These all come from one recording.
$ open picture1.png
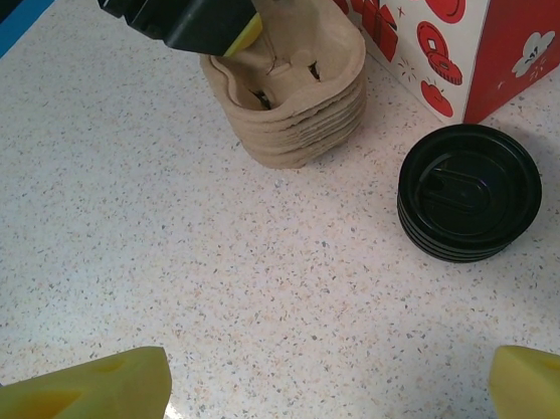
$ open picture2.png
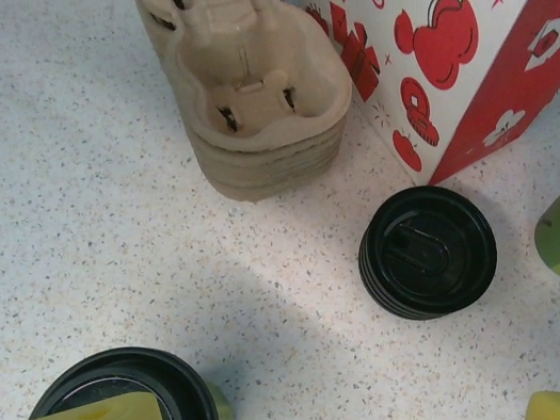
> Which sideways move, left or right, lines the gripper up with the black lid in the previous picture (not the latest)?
right
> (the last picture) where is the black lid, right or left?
right
